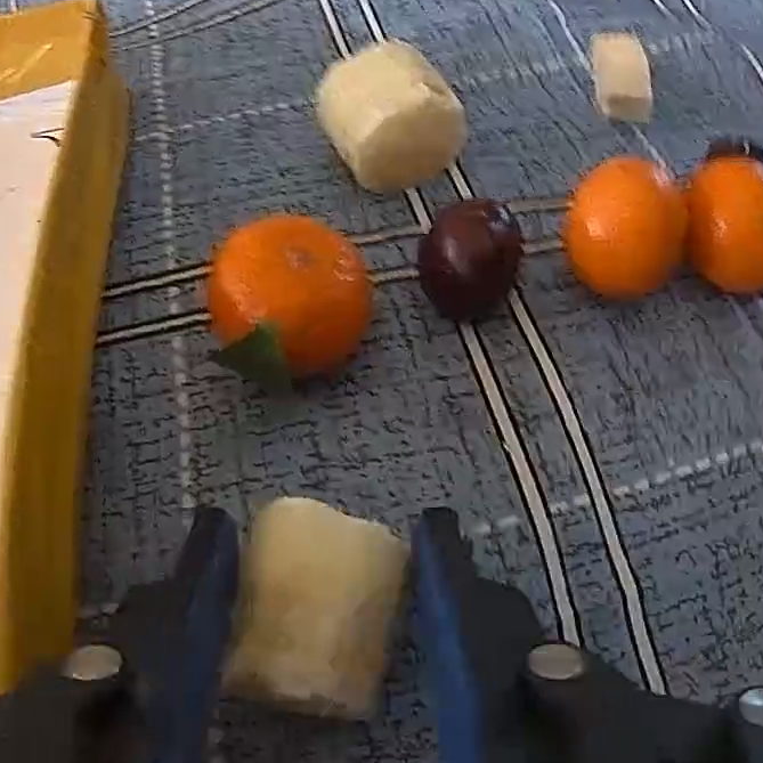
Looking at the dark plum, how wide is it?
Around 0.024 m
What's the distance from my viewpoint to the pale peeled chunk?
Around 0.101 m
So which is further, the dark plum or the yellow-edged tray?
The dark plum
